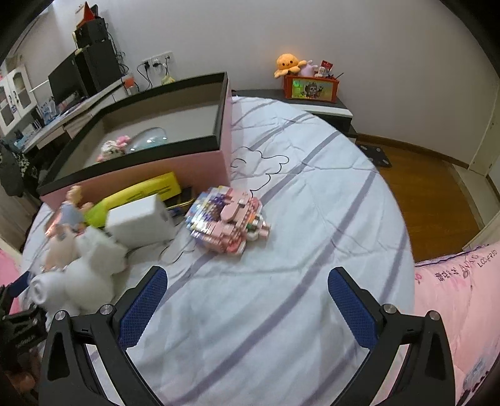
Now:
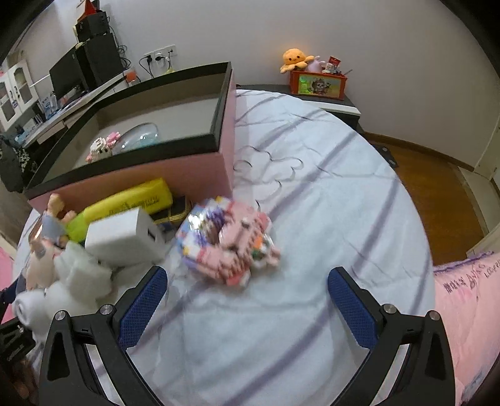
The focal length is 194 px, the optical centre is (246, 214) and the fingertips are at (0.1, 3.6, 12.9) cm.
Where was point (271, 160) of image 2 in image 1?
[262, 158]
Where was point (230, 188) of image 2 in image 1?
[229, 180]
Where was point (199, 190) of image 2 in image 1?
[203, 182]
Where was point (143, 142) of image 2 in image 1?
[153, 143]
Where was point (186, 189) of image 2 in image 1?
[192, 181]
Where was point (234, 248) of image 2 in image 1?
[233, 222]
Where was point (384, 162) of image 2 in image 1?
[362, 157]
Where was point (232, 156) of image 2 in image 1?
[230, 155]
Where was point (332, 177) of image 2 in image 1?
[314, 170]
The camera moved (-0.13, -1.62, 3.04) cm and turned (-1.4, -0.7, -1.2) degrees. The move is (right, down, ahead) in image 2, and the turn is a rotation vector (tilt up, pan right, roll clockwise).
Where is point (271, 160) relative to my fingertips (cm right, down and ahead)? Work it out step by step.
Same point in image 1: (262, 158)
Lens distortion: small
With the camera's turn undone = (262, 158) rotated by (1.4, 0.7, 1.2) degrees = (266, 153)
Disparity in y = 153 - 160 = -7 px, too small to triangulate
Depth ~ 16.6 cm
Right of the camera ~ 2.3 cm
Down from the camera ~ -4.7 cm
From the fingertips = (right, down, depth) - fingertips = (2.3, -4.7, 16.6) - (0.1, 3.6, 12.9) = (2.2, -8.3, 3.7) cm
Between the fingers? no
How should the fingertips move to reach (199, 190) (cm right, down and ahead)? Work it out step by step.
Same point in image 1: (203, 182)
Lens distortion: small
With the camera's turn undone = (203, 182) rotated by (1.4, 0.7, 1.2) degrees = (206, 176)
Disparity in y = 176 - 190 = -14 px
Pixels from centre = 176 - 214 = -38 px
Depth = (focal length * move down - pixels from centre * move ahead) / disparity = (194 * (-1.62) - (-38) * 3.04) / (-14) = (-314.28 - (-115.52)) / (-14) = -198.76 / (-14) = 14.2 cm
Right of the camera = (x - centre x) * depth / focal length = (199 - 246) * 14.2 / 194 = -3.4 cm
Down from the camera = (y - centre y) * depth / focal length = (190 - 214) * 14.2 / 194 = -1.8 cm
From the fingertips = (right, down, depth) - fingertips = (-3.4, -1.8, 14.2) - (0.1, 3.6, 12.9) = (-3.5, -5.4, 1.3) cm
Between the fingers? no
